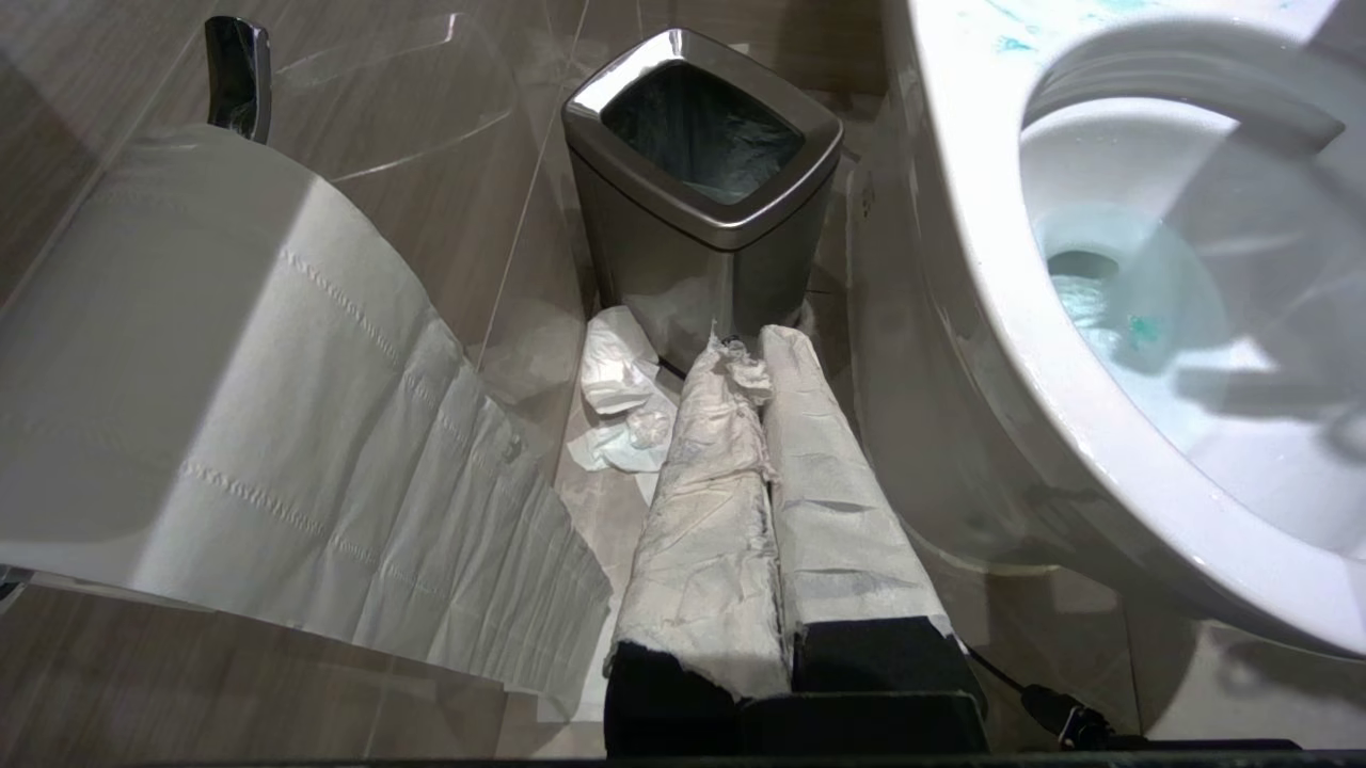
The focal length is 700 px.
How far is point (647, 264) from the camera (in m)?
0.649
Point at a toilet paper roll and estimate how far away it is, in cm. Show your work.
Pixel: (268, 462)
Edge pixels: (265, 620), (363, 216)
Apparent size = √((363 - 265)² + (620 - 216)²) = 416 px
Actual size ≈ 9.7 cm
Distance from the camera = focal length · actual size / apparent size = 700 · 9.7 / 416 = 16.3 cm
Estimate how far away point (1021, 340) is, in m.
0.347
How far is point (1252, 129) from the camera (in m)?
0.504
